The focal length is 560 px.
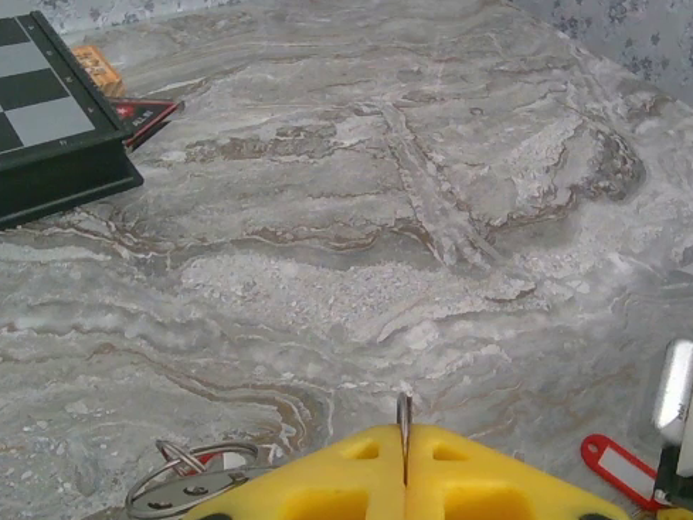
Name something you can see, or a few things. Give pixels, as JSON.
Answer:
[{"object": "keyring", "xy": [192, 476]}, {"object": "orange block", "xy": [95, 63]}]

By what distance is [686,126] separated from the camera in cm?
53.0

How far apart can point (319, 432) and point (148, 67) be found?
1.184ft

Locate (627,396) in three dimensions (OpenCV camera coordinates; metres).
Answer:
(0.166, 0.081, 0.317)

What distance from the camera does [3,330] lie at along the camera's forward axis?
1.014 ft

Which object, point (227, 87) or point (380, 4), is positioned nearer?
point (227, 87)

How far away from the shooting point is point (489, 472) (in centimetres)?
7.2

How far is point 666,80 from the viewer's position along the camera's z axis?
0.647 meters

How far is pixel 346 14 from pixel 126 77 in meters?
0.251

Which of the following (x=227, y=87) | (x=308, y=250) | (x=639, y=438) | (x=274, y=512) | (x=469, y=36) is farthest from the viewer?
(x=469, y=36)

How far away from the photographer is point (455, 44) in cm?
58.9

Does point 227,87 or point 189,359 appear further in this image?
point 227,87

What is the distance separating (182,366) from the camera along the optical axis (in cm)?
30.5

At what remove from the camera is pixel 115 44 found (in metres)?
0.508

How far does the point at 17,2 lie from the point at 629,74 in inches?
24.00

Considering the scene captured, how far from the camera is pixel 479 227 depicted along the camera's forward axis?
1.312 ft

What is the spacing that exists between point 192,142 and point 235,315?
6.53 inches

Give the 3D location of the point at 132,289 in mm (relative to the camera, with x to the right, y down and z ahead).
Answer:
(-124, 17, 335)
